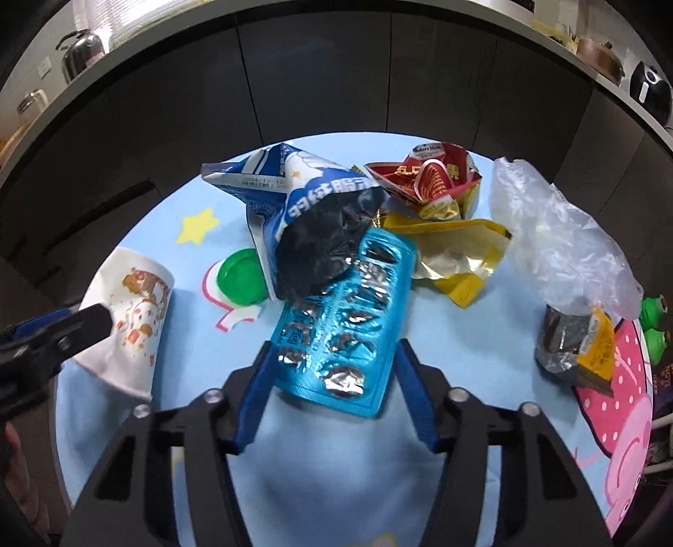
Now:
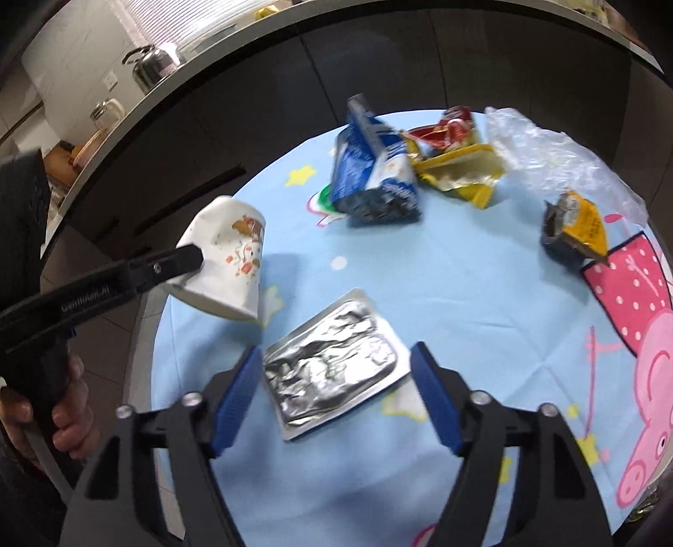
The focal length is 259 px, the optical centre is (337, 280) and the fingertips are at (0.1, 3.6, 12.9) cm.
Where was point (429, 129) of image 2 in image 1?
[391, 167]
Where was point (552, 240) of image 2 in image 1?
[553, 362]
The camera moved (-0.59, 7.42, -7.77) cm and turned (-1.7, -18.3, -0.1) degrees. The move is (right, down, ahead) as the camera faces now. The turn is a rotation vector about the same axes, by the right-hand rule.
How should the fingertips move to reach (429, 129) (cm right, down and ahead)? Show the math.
Same point in image 1: (391, 167)
Lens distortion: too large to triangulate
Estimated depth: about 23.3 cm
Right of the camera: about 9.9 cm
Down from the camera: about -16.3 cm
Offset = (right, down, depth) - fingertips = (9.9, -16.3, 23.3) - (0.1, 3.6, 12.9) = (9.8, -19.9, 10.4) cm
Would closing now pinch that exact spot? no
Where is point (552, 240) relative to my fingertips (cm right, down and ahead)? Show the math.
Same point in image 1: (553, 362)
Lens distortion: too large to triangulate
Estimated depth: about 13.9 cm
Right of the camera: about 15.7 cm
Down from the camera: about -2.9 cm
Offset = (right, down, depth) - fingertips = (15.7, -2.9, 13.9) - (0.1, 3.6, 12.9) = (15.6, -6.5, 1.0) cm
Would closing now pinch that exact spot? no
